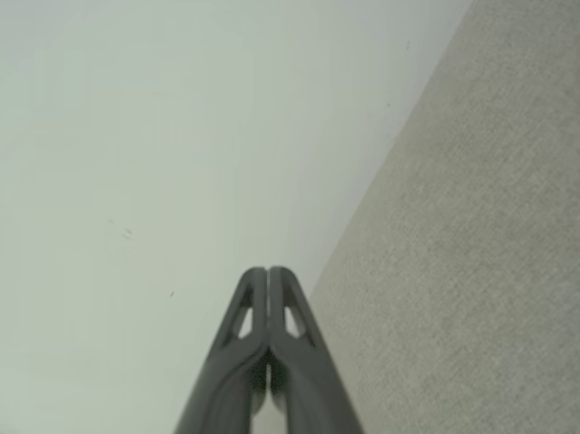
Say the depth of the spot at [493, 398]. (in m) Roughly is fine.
0.19 m
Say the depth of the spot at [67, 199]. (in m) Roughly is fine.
0.63 m
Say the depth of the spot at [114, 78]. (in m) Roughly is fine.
0.54 m
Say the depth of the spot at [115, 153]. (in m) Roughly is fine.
0.60 m
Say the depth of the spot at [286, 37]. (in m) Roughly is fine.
0.53 m
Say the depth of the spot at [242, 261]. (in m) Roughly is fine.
0.69 m
